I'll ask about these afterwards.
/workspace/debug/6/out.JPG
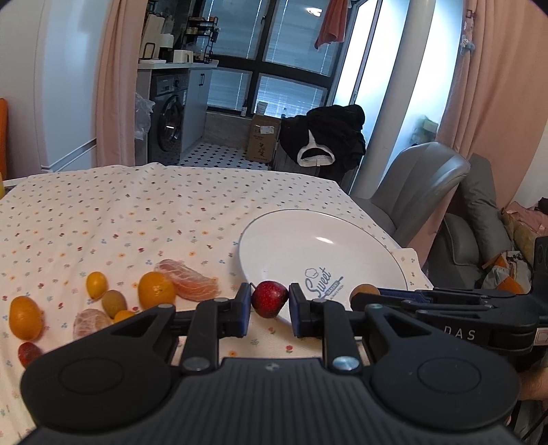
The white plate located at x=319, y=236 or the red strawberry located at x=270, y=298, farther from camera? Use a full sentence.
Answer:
Comparing how far the white plate located at x=319, y=236 and the red strawberry located at x=270, y=298 are from the camera, the farther is the white plate.
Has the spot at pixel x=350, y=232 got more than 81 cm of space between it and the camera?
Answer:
No
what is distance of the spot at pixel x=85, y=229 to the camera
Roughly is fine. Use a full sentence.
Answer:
From where the picture was taken, the spot at pixel x=85, y=229 is about 28 cm away.
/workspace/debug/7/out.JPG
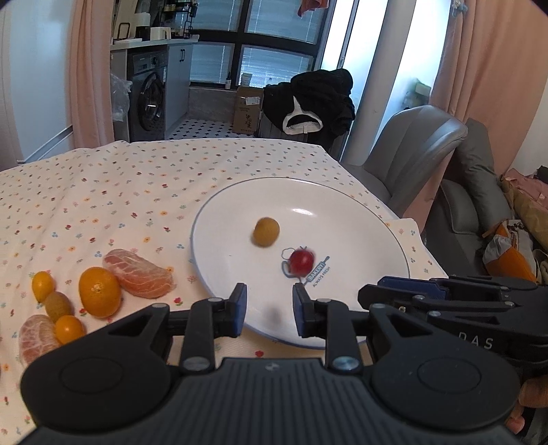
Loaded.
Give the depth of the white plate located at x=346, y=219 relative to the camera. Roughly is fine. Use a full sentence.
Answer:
The range from the camera to the white plate located at x=346, y=219 is 29 cm.
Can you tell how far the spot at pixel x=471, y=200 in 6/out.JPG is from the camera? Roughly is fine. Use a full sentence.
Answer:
The spot at pixel x=471, y=200 in 6/out.JPG appears at a camera distance of 105 cm.
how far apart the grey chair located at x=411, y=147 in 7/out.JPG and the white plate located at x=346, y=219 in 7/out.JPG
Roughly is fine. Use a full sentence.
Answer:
From the grey chair located at x=411, y=147 in 7/out.JPG to the white plate located at x=346, y=219 in 7/out.JPG it is 89 cm.
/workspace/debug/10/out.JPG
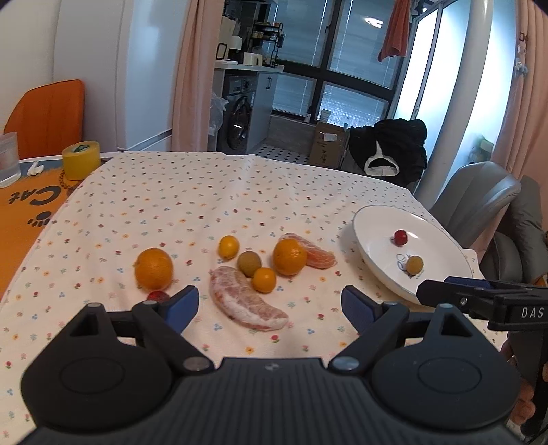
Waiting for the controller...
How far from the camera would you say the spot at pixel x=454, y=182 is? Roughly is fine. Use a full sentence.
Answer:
The scene depth at the spot at pixel x=454, y=182 is 105 cm.
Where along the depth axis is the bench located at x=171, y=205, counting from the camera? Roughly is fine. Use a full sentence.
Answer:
Along the camera's viewing axis, the bench located at x=171, y=205 is 35 cm out.
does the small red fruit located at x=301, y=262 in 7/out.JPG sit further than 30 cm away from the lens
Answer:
No
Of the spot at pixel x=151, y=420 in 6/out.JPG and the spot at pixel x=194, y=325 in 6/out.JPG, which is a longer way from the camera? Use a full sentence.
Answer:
Between the spot at pixel x=151, y=420 in 6/out.JPG and the spot at pixel x=194, y=325 in 6/out.JPG, the more distant from the lens is the spot at pixel x=194, y=325 in 6/out.JPG.
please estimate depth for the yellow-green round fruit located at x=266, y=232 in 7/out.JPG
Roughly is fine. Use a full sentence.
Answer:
The range from the camera to the yellow-green round fruit located at x=266, y=232 in 7/out.JPG is 24 cm.
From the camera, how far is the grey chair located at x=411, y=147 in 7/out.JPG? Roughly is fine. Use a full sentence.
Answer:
In camera coordinates, the grey chair located at x=411, y=147 in 7/out.JPG has a depth of 93 cm.
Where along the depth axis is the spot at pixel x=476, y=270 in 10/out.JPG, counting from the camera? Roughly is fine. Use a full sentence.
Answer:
The estimated depth of the spot at pixel x=476, y=270 in 10/out.JPG from the camera is 35 cm.
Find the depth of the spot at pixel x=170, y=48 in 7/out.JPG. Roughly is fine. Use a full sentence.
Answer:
The camera is separated from the spot at pixel x=170, y=48 in 7/out.JPG by 150 cm.
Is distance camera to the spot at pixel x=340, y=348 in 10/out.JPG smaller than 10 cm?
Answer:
No
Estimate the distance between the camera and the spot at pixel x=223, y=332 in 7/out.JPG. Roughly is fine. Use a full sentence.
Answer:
The spot at pixel x=223, y=332 in 7/out.JPG lies at roughly 10 cm from the camera.
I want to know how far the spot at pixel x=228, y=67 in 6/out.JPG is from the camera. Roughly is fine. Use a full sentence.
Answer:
Measured from the camera, the spot at pixel x=228, y=67 in 6/out.JPG is 230 cm away.
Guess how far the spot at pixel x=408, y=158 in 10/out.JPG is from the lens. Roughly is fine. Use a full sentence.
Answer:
The spot at pixel x=408, y=158 in 10/out.JPG is at a depth of 110 cm.
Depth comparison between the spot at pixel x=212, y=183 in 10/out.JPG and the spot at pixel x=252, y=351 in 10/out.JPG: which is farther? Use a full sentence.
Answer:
Checking the spot at pixel x=212, y=183 in 10/out.JPG against the spot at pixel x=252, y=351 in 10/out.JPG, the farther from the camera turns out to be the spot at pixel x=212, y=183 in 10/out.JPG.
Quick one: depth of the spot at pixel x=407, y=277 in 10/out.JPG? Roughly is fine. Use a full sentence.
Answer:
As far as I can tell, the spot at pixel x=407, y=277 in 10/out.JPG is 31 cm from the camera.
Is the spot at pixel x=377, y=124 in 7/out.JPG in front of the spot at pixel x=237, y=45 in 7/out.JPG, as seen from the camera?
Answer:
Yes
